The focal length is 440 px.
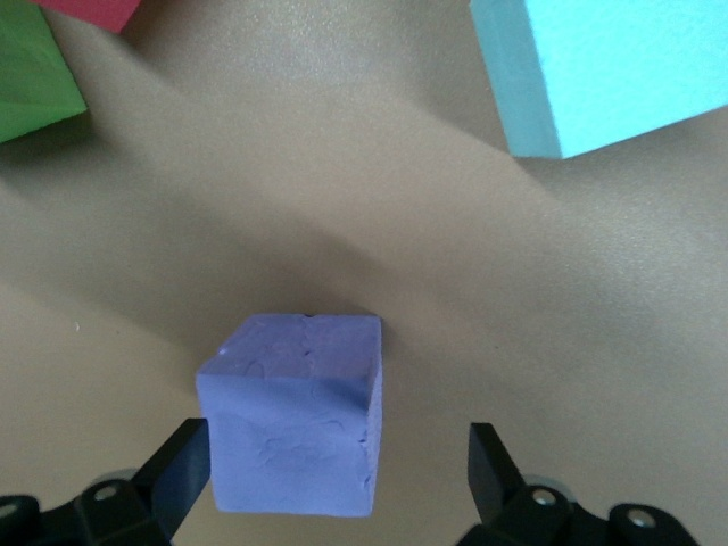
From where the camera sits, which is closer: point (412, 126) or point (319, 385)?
point (319, 385)

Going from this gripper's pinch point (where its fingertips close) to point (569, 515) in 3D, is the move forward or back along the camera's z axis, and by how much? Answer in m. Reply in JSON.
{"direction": "back", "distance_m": 0.065}

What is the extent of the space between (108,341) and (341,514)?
0.142 m

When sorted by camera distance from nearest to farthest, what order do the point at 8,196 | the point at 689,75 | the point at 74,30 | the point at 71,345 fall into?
the point at 689,75 → the point at 74,30 → the point at 8,196 → the point at 71,345

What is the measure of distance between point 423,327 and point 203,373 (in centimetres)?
9.8

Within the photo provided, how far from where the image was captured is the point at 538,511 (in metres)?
0.099

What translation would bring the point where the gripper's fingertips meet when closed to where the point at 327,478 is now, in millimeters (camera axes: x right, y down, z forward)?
(-4, 11, -4)

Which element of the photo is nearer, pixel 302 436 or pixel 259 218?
pixel 302 436

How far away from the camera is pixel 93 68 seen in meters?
0.179

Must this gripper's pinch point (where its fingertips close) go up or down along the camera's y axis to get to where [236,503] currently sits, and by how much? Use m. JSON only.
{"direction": "down", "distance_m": 0.023}

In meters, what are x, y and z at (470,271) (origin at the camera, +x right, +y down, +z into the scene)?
(0.045, -0.003, 0.194)

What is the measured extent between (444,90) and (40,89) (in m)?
0.153

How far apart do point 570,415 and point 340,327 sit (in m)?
0.121

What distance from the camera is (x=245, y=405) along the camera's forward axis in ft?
0.502

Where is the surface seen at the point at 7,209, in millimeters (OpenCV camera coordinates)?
(-165, -31, 200)

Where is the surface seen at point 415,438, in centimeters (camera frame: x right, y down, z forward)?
(2.4, 8.1, 22.2)

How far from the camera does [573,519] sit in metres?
0.100

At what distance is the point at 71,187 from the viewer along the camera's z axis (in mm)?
195

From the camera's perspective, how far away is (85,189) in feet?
0.638

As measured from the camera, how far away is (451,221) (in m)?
0.188

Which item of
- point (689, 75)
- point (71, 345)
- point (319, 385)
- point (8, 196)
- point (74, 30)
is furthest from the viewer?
point (71, 345)

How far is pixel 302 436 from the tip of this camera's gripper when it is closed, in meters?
0.017

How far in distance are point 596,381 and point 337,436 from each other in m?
0.130

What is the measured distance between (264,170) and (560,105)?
0.389 feet

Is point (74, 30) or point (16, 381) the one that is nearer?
point (74, 30)

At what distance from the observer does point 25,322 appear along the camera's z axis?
21.7 centimetres

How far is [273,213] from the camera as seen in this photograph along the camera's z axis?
0.192 m
